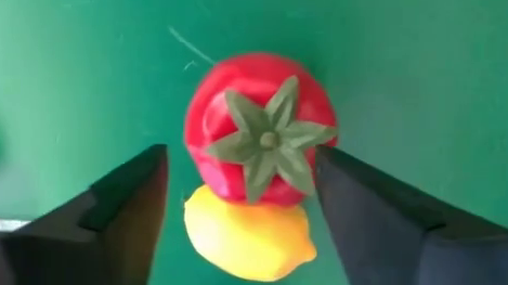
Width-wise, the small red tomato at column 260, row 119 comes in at 0.056 metres.
